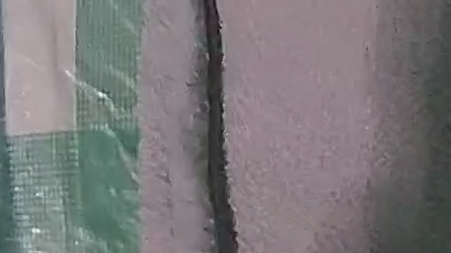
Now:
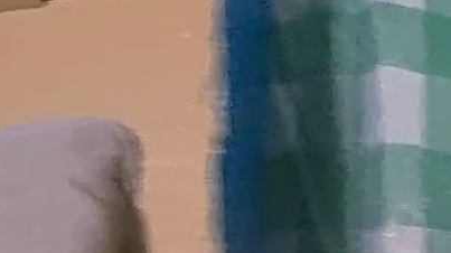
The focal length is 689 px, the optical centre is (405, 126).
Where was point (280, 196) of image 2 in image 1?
out of view
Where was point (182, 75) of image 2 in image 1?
out of view
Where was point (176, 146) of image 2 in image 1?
out of view
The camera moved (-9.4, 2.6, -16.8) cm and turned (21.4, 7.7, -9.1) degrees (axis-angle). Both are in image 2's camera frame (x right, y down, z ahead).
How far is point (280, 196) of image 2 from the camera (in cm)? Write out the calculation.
In image 1: out of view, so can't triangulate
Estimated depth ≈ 28.2 cm
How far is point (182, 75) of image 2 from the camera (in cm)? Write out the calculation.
In image 1: out of view, so can't triangulate
Estimated depth ≈ 31.1 cm
